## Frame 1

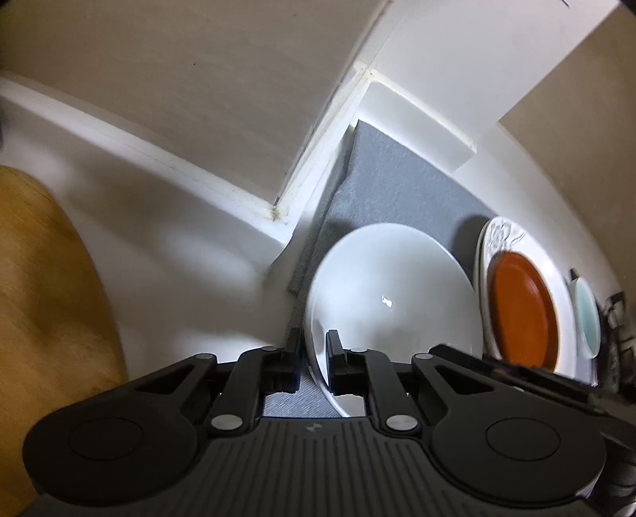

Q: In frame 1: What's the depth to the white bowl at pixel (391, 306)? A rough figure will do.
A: ~18 cm.
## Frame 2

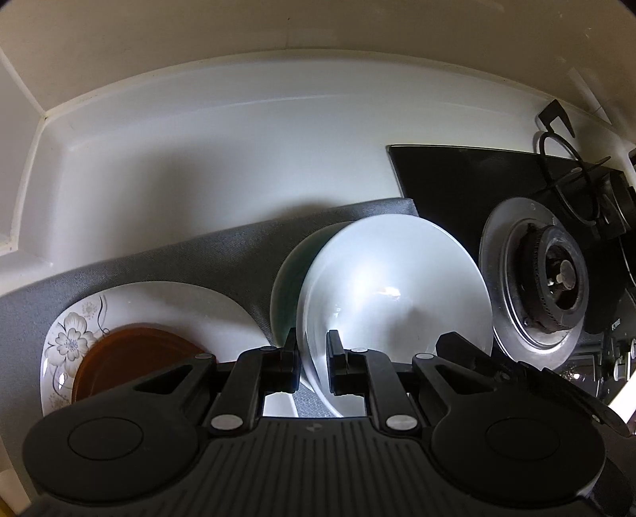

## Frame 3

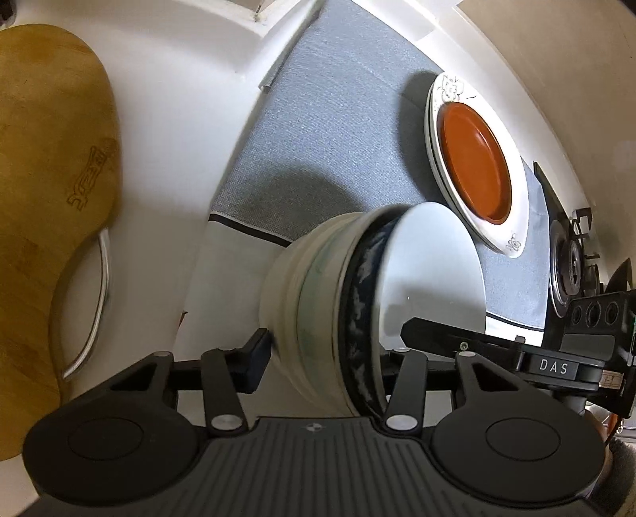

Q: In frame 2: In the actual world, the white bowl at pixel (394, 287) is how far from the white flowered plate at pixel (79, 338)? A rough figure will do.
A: ~23 cm.
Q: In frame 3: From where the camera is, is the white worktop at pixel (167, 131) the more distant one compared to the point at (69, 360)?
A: Yes.
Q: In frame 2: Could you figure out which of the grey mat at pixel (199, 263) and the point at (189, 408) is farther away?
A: The grey mat at pixel (199, 263).
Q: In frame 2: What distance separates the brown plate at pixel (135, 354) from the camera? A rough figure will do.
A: ~18 cm.
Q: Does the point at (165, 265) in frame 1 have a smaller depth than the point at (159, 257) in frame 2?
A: Yes.
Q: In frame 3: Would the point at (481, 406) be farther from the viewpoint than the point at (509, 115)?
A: No.
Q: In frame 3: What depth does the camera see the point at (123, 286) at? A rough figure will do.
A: ~15 cm.
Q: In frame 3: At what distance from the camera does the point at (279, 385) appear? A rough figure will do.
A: ~18 cm.
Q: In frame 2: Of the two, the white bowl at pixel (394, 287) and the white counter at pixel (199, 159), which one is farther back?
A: The white counter.
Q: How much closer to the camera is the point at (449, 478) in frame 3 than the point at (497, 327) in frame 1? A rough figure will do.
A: 16 cm.
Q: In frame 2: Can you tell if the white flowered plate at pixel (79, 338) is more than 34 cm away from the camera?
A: No.
